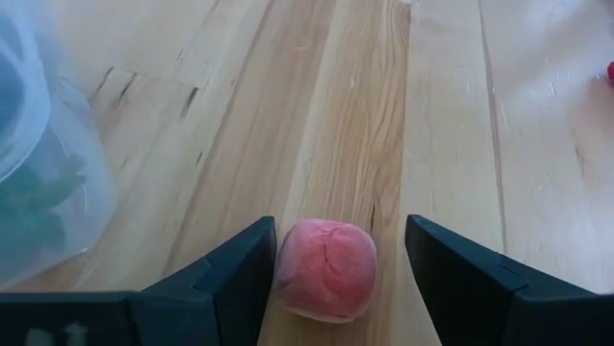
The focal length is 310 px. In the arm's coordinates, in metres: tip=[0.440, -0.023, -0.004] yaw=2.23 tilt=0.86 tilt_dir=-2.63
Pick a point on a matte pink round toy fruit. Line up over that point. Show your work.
Matte pink round toy fruit: pixel (327, 268)
Going straight down, the gripper lands at: (338, 230)
Offset right in the picture: about -0.006 m
Offset up in the picture: about -0.016 m
Picture right, in the arm's axes = (cos(yaw), sin(yaw)) = (cos(2.23), sin(2.23)) = (-0.612, 0.790)
Picture up, in the arm's axes = (-sin(yaw), cos(yaw)) = (-0.790, -0.612)
Move = offset right * picture right + offset up * picture up = -0.006 * (-0.612, 0.790) + (-0.016) * (-0.790, -0.612) = (0.016, 0.005) m
Goal = tip + move = (0.440, -0.023) + (0.016, 0.005) = (0.456, -0.018) m
Length of the move = sqrt(0.016^2 + 0.005^2) = 0.017 m
Already lined up (within 0.02 m)? 0.017 < 0.02, so yes
